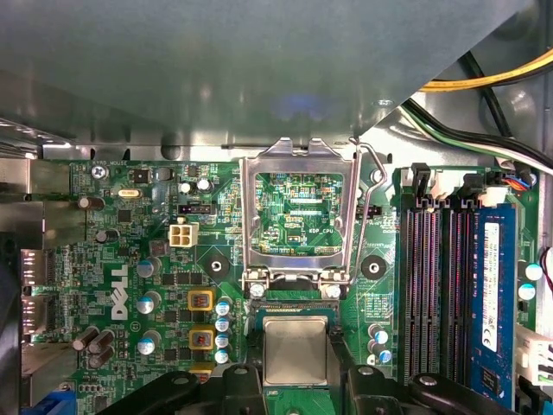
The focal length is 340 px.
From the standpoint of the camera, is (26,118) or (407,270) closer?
(26,118)

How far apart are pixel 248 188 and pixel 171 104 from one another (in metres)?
0.06

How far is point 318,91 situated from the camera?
0.09 meters

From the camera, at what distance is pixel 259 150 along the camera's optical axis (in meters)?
0.17

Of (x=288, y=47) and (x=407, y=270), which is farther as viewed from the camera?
(x=407, y=270)

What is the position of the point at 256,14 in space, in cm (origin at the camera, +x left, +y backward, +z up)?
(0.3, -5.2, 3.0)

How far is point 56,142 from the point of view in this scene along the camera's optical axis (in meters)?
0.16

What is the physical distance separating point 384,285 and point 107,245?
5.29 inches

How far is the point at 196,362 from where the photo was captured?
163 millimetres

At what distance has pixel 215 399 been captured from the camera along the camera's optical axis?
9.2cm

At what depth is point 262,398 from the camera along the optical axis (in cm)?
8.8

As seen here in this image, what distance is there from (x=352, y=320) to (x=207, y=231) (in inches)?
3.20

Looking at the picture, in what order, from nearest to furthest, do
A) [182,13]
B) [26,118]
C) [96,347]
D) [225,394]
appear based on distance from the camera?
[182,13] < [225,394] < [26,118] < [96,347]

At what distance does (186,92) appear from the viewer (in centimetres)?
8.8

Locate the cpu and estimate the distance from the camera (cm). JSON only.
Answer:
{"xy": [295, 353], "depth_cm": 15.6}

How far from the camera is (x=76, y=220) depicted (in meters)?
0.15

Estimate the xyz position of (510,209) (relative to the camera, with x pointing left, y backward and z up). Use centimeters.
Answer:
(-9.3, -13.5, 0.1)

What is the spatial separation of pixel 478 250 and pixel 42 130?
19.1 centimetres
